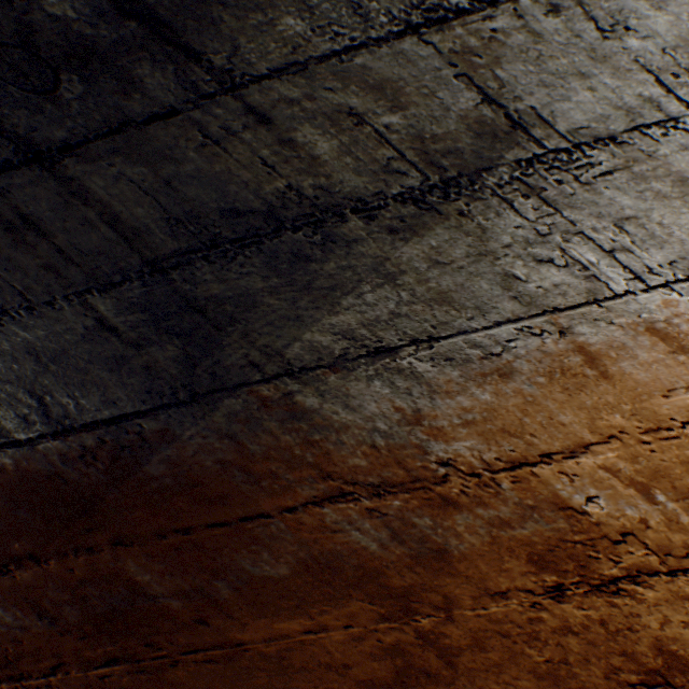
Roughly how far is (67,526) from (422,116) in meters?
1.12

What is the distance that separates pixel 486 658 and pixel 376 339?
69 cm

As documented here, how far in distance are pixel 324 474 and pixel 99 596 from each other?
0.59 metres

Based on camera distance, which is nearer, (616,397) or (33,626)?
(616,397)

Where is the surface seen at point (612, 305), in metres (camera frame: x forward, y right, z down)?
(0.63, 0.49, -0.07)

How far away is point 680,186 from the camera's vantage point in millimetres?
609

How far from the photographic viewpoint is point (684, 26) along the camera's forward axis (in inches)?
23.0

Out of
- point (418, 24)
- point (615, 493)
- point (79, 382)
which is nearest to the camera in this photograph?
point (418, 24)

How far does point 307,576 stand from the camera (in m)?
0.72

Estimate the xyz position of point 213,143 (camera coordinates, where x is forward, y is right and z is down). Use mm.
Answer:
(660, -250, -384)

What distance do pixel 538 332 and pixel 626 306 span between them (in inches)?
6.3

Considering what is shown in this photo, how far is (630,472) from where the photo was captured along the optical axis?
2.15 ft

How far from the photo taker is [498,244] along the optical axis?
64 cm

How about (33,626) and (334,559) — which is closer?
(334,559)

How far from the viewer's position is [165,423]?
0.72 m

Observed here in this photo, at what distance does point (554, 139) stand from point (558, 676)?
1.04 meters

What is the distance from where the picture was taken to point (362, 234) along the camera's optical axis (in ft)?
2.17

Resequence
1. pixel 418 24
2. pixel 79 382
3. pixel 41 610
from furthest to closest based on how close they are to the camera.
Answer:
pixel 41 610 → pixel 79 382 → pixel 418 24

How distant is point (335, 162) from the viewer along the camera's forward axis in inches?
25.6

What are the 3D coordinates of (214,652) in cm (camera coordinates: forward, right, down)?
(75, -28, 67)

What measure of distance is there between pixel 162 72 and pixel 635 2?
835 mm

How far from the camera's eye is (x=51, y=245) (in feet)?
2.33

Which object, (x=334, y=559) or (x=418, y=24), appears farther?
(x=334, y=559)
